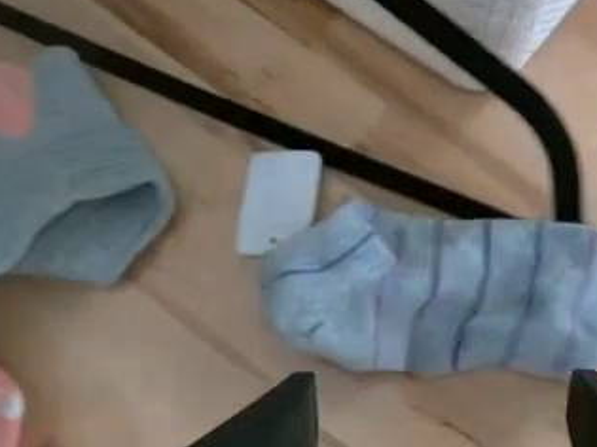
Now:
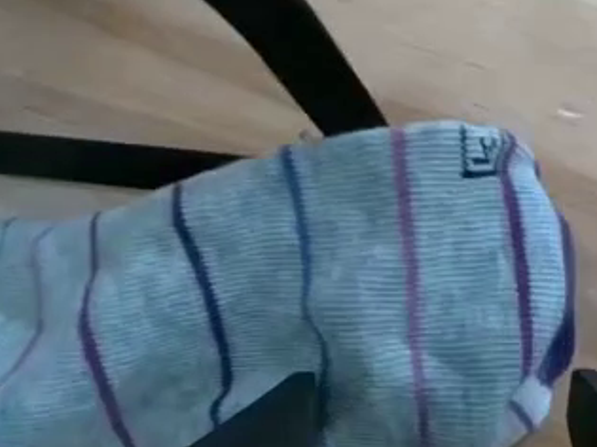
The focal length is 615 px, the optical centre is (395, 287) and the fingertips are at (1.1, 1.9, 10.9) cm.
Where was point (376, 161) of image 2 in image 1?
[580, 239]
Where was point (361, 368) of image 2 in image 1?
[549, 320]
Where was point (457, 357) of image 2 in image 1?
[589, 327]
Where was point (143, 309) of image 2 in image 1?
[459, 269]
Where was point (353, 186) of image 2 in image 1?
[567, 246]
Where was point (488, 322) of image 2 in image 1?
out of view
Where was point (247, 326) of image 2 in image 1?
[498, 290]
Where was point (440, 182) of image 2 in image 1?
out of view
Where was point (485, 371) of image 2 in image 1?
out of view
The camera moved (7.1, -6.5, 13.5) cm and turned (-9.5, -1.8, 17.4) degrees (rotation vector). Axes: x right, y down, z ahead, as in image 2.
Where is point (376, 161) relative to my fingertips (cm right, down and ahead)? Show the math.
Same point in image 1: (580, 239)
Lens distortion: small
Corrected for the turn = (580, 239) rotated by (9.5, 1.8, -17.4) degrees = (568, 75)
Disparity in x = 568 - 376 = 192 px
Pixels from centre = 568 - 395 = 173 px
Depth = (focal length * move right - pixels from centre * move ahead) / disparity = (615 * 7.1 - 173 * 13.5) / 192 = (4366.5 - 2335.5) / 192 = 2031 / 192 = 10.6 cm
Right of the camera = (x - centre x) * depth / focal length = (376 - 395) * 10.6 / 615 = -0.3 cm
Down from the camera = (y - centre y) * depth / focal length = (161 - 287) * 10.6 / 615 = -2.2 cm
From the fingertips = (right, down, depth) - fingertips = (-0.3, -2.2, 10.6) - (1.1, 1.9, 10.9) = (-1.4, -4.1, -0.3) cm
Between the fingers? no
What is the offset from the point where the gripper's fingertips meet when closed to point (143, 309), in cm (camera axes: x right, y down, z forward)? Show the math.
Same point in image 1: (459, 269)
Lens distortion: small
Corrected for the turn = (459, 269) rotated by (9.5, 1.8, -17.4) degrees = (456, 145)
Disparity in x = 456 - 143 = 313 px
Pixels from centre = 456 - 395 = 61 px
Depth = (focal length * move right - pixels from centre * move ahead) / disparity = (615 * 7.1 - 61 * 13.5) / 313 = (4366.5 - 823.5) / 313 = 3543 / 313 = 11.3 cm
Right of the camera = (x - centre x) * depth / focal length = (143 - 395) * 11.3 / 615 = -4.6 cm
Down from the camera = (y - centre y) * depth / focal length = (309 - 287) * 11.3 / 615 = 0.4 cm
From the fingertips = (right, down, depth) - fingertips = (-4.6, 0.4, 11.3) - (1.1, 1.9, 10.9) = (-5.7, -1.5, 0.4) cm
Between the fingers? no
